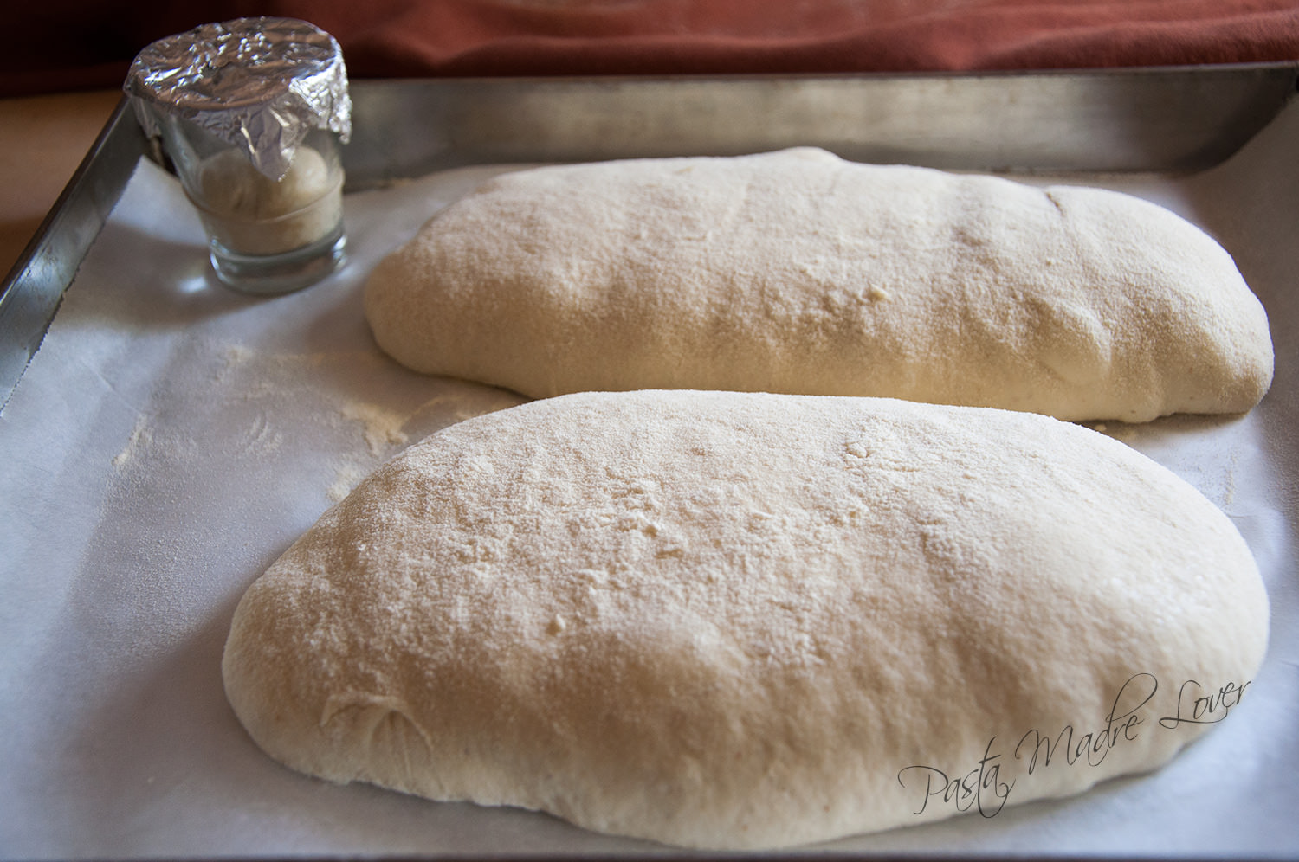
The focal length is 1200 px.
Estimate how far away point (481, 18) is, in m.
0.563
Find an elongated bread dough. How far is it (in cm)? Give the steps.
Location: (746, 617)
Edges: (231, 633), (1260, 601)
Span in pixels = √((1260 - 231)² + (633 - 601)²) = 1029 px
Physical span ≈ 27.1 cm
Distance from the camera = focal length × physical span / span in pixels = 1200 × 27.1 / 1029 = 31.6 cm
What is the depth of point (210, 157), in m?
0.442
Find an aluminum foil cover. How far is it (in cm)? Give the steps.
Location: (247, 85)
Edges: (127, 77), (345, 93)
Span in pixels = √((345 - 127)² + (93 - 77)²) = 219 px
Physical span ≈ 7.9 cm
Distance from the camera = focal length × physical span / span in pixels = 1200 × 7.9 / 219 = 43.3 cm
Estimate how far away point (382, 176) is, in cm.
53.0
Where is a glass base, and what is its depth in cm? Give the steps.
Location: (280, 266)
Edges: (217, 274), (345, 256)
Span in pixels = √((345 - 217)² + (274 - 256)²) = 129 px
Physical span ≈ 5.1 cm
Distance from the camera = focal length × physical span / span in pixels = 1200 × 5.1 / 129 = 47.4 cm
